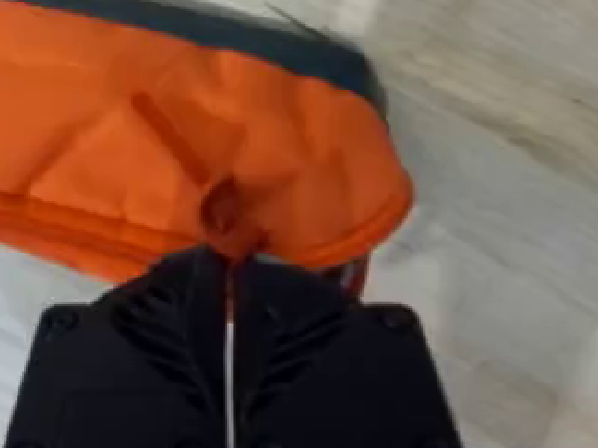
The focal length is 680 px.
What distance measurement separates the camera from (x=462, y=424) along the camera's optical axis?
13.87 inches

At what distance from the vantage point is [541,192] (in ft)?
0.892

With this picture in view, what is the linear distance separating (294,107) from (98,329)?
10.7cm

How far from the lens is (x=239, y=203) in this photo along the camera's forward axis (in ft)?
0.697

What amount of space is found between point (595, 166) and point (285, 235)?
12.5cm

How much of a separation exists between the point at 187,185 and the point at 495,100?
0.121 meters

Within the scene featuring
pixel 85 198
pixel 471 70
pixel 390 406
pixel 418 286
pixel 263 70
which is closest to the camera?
pixel 390 406

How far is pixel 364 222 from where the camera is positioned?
0.712 ft

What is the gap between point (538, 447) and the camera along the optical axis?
353 mm

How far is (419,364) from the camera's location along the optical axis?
0.134m

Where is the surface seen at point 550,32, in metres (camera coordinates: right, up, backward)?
(0.083, 0.064, -0.237)

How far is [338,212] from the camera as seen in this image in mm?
215

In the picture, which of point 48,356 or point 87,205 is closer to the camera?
point 48,356

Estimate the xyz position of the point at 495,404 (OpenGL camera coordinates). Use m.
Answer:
(0.094, -0.088, -0.341)

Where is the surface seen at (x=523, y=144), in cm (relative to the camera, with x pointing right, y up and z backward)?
(8.2, 3.0, -26.1)

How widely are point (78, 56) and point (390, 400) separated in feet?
0.491

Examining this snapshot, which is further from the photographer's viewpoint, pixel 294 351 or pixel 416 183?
pixel 416 183

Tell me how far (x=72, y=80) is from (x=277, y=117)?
0.066 m

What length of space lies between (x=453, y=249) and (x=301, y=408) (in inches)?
7.26

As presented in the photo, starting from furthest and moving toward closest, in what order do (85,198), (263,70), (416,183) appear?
(416,183)
(263,70)
(85,198)

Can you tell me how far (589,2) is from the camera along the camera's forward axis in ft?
0.753

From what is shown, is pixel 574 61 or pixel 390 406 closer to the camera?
pixel 390 406

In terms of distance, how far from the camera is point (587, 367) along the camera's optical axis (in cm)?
31.9
